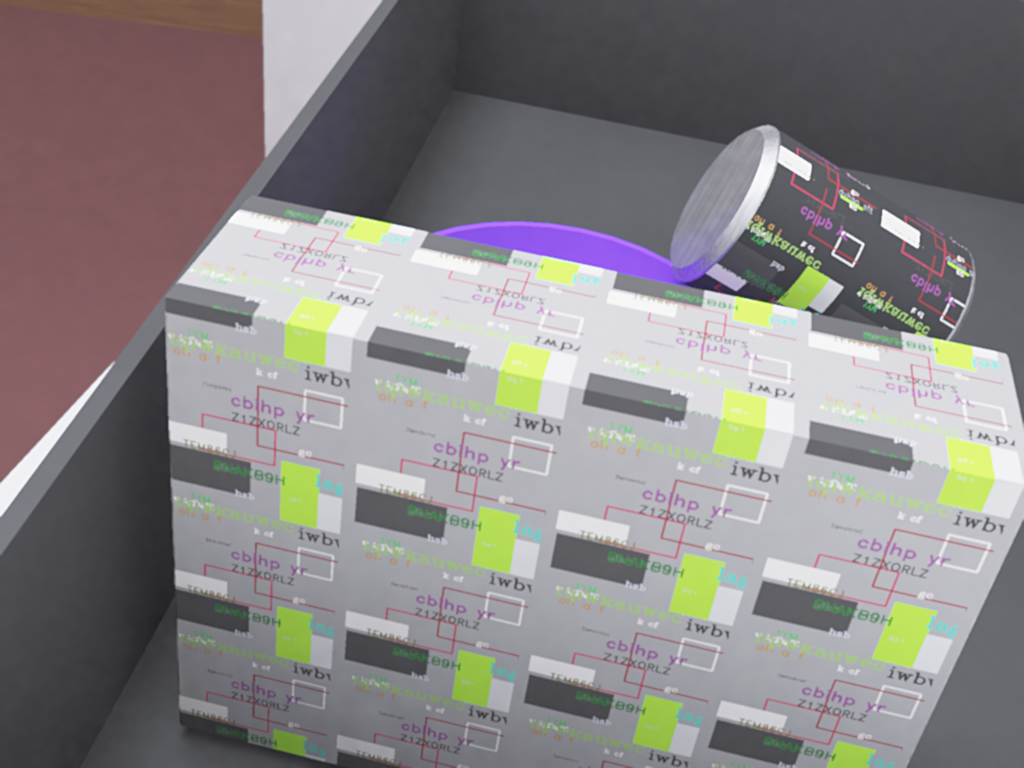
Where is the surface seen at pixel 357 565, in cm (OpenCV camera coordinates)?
(-4.4, 5.1, 36.4)

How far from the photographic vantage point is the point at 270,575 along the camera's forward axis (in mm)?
373

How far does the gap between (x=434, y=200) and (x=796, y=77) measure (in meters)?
0.224

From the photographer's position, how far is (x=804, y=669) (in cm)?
35.2

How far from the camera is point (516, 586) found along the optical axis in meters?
0.356

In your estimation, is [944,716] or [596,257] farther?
[596,257]

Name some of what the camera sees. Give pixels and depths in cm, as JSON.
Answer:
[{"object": "box", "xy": [564, 509], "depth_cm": 33.8}]

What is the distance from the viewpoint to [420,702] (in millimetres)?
391

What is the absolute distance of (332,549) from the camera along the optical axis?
36.3 centimetres

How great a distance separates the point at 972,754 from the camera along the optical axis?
45.1 centimetres

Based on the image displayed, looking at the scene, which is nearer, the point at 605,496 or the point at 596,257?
the point at 605,496

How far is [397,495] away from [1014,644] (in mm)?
275

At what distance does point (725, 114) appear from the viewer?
0.761m

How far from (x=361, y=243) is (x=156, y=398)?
9.4cm

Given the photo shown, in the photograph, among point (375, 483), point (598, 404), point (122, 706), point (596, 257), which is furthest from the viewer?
point (596, 257)

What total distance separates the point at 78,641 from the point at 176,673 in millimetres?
62

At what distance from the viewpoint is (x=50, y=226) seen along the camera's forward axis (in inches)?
87.77

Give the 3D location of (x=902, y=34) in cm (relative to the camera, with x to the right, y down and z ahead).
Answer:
(21.5, -19.3, 71.0)
